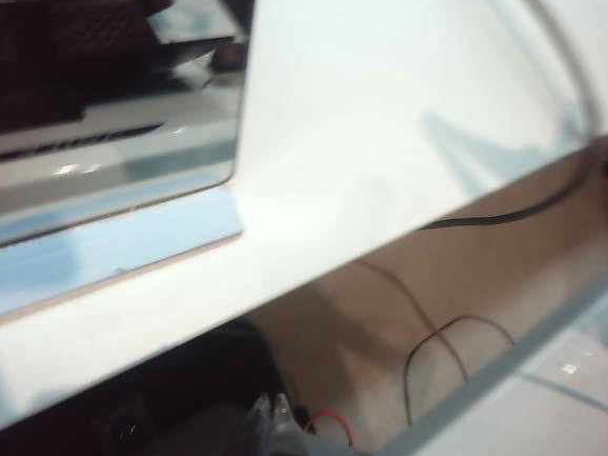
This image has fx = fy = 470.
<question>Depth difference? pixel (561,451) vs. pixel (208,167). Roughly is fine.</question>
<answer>~10 cm</answer>
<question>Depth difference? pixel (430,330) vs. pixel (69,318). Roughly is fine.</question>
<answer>~112 cm</answer>
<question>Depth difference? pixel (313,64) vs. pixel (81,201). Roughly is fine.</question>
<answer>~6 cm</answer>
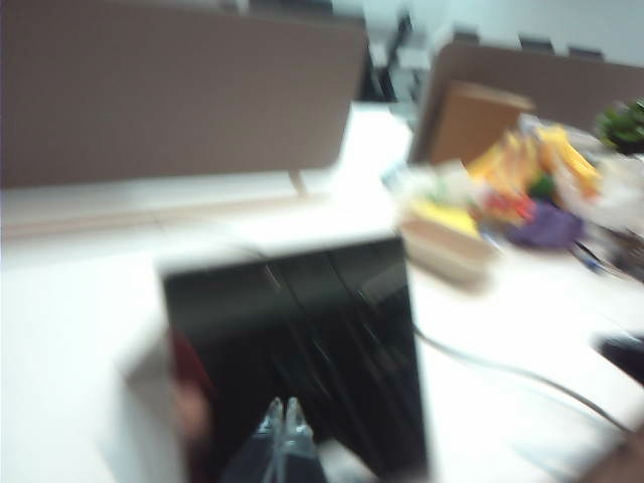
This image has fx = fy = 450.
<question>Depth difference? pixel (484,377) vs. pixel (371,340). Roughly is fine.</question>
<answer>~17 cm</answer>
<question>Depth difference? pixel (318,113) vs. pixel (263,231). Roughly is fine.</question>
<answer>~11 cm</answer>
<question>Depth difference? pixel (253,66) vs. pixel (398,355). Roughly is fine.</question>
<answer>~37 cm</answer>
